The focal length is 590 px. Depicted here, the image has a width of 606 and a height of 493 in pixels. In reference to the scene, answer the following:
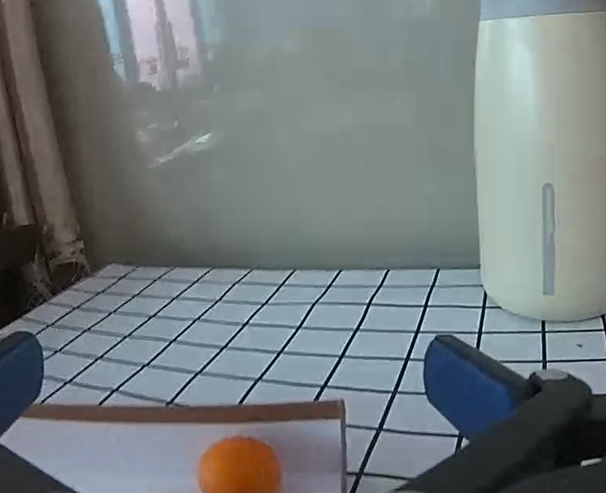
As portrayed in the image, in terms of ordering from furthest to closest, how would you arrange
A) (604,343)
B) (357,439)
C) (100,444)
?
(604,343)
(357,439)
(100,444)

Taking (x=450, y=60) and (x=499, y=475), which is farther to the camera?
(x=450, y=60)

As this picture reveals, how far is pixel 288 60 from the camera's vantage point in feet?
1.825

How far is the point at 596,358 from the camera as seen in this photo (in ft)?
1.156

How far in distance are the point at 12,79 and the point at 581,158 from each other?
2.001 ft

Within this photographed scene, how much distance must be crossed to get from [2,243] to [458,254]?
19.11 inches

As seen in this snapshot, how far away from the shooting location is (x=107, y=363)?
0.441m

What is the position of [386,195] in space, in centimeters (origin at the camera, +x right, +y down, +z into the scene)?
(8.0, -4.8, 56.4)

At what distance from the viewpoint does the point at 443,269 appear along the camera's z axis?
22.30 inches

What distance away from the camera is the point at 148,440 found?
0.290m

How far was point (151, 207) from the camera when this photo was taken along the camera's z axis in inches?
26.28

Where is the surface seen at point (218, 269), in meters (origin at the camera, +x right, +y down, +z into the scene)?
(-0.087, 0.025, 0.614)

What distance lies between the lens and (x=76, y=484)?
0.294m

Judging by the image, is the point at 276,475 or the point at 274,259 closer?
the point at 276,475

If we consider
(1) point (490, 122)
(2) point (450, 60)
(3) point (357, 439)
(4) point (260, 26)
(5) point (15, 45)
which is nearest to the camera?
(3) point (357, 439)

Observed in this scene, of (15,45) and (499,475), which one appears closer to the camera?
(499,475)

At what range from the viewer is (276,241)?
0.623 metres

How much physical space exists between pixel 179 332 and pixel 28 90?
367 millimetres

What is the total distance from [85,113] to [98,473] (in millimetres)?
486

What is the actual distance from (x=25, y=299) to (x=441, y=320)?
0.499 meters

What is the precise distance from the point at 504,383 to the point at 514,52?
0.328 m

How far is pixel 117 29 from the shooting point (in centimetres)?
60.9

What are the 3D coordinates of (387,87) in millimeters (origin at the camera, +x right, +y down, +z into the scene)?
(80, -146, 531)
